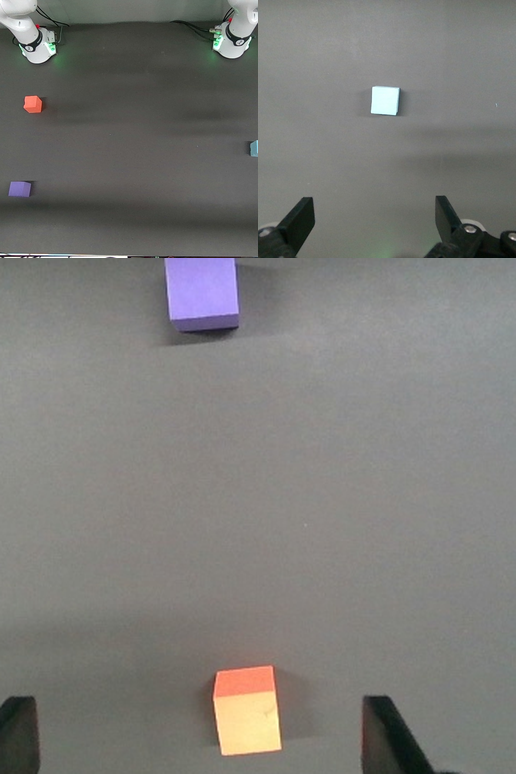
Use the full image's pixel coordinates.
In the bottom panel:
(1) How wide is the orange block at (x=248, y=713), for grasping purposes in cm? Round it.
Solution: 6
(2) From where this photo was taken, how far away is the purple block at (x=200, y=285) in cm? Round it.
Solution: 49
